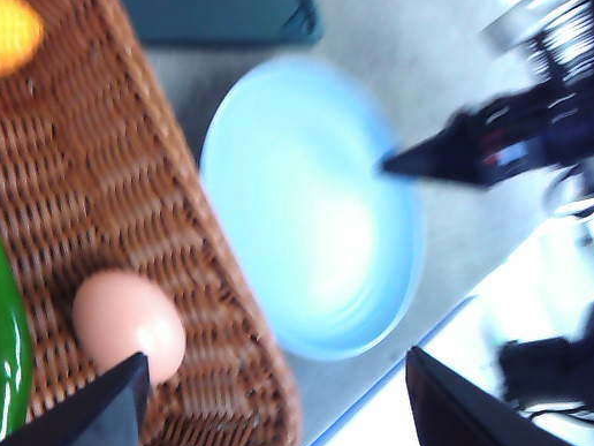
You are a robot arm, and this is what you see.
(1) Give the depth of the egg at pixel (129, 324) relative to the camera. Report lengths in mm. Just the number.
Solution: 228
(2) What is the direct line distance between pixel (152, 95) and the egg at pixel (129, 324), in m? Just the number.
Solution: 0.112
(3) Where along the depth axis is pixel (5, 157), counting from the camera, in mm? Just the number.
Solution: 252
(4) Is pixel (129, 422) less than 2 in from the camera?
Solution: No
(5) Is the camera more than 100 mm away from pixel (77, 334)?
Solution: Yes
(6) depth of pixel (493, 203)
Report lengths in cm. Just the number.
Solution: 63.5
